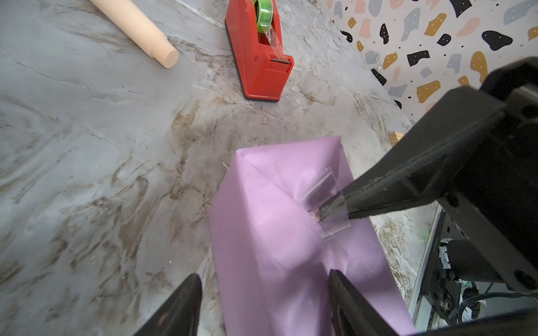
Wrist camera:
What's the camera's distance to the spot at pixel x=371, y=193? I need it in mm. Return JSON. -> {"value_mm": 90}
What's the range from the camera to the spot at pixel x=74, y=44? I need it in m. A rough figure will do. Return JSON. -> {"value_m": 0.21}
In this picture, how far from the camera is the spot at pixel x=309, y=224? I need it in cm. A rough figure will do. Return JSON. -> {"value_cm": 10}
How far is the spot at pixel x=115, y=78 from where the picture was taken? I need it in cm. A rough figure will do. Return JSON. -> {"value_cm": 21}
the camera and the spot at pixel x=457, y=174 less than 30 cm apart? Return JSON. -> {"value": true}
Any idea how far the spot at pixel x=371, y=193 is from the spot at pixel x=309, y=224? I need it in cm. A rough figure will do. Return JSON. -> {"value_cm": 3}
